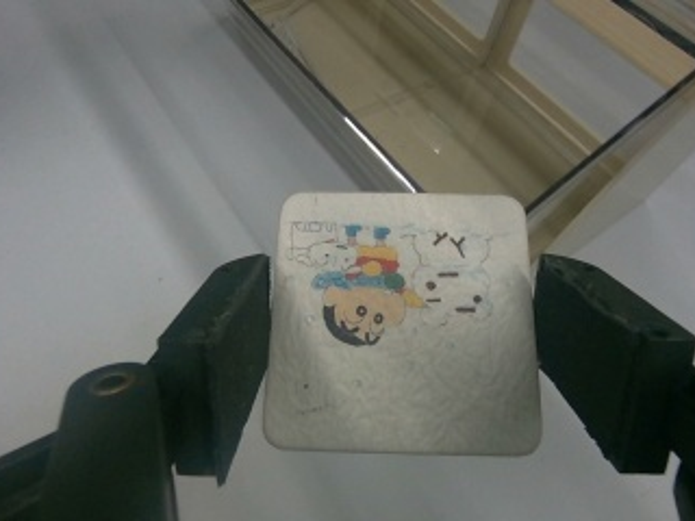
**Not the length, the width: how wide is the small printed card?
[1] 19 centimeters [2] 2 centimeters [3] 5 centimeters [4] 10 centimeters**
3

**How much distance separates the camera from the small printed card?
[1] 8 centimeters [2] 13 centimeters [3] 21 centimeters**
1

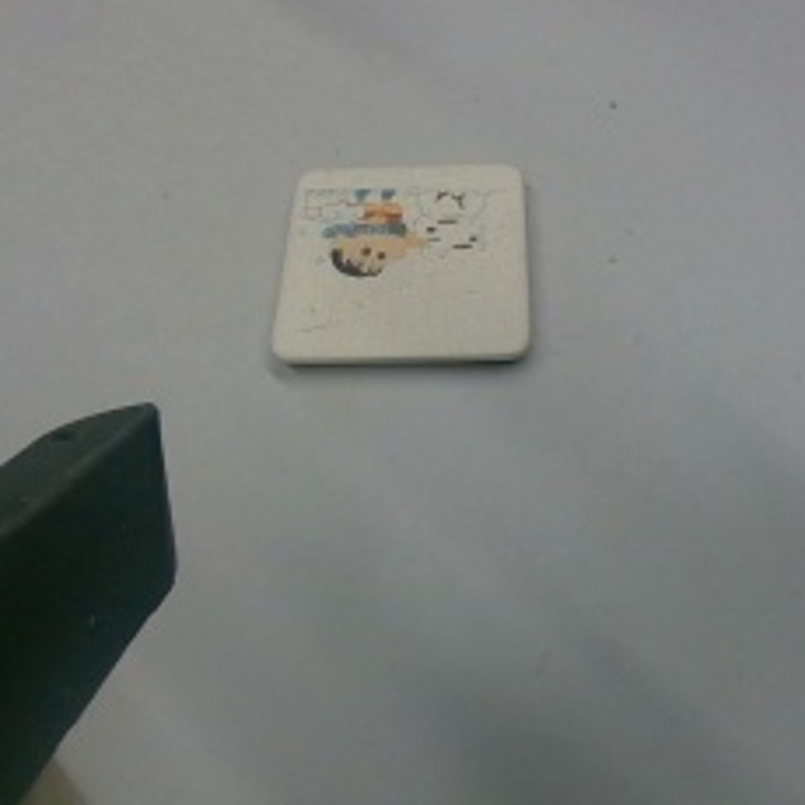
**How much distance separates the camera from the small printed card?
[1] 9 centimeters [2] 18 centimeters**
2

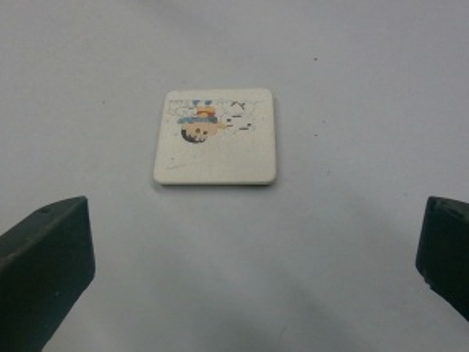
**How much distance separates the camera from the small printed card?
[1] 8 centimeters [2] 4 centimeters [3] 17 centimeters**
3

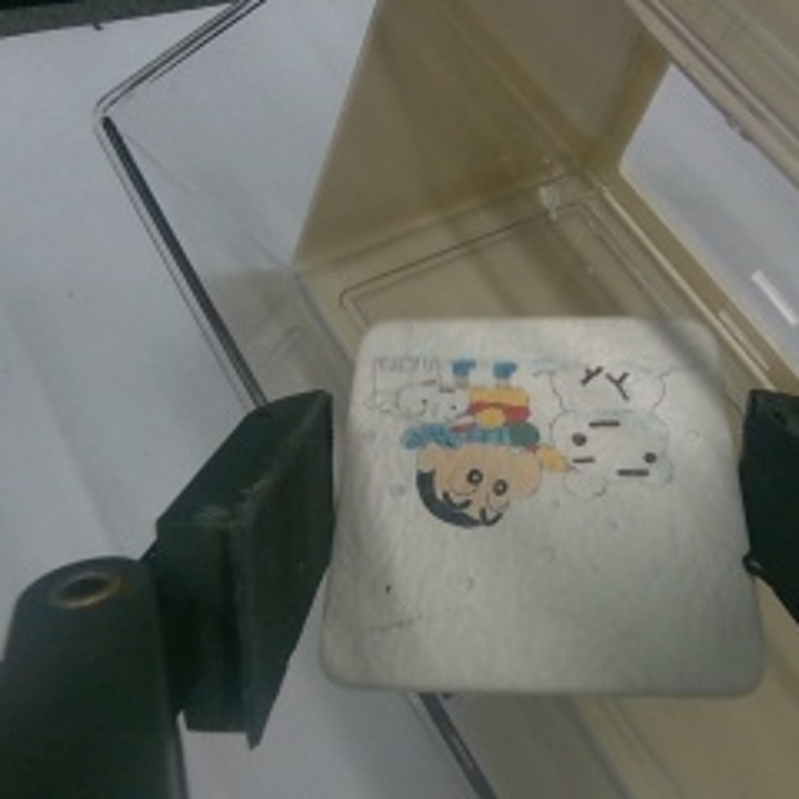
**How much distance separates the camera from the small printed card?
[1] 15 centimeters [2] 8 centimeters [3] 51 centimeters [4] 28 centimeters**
2

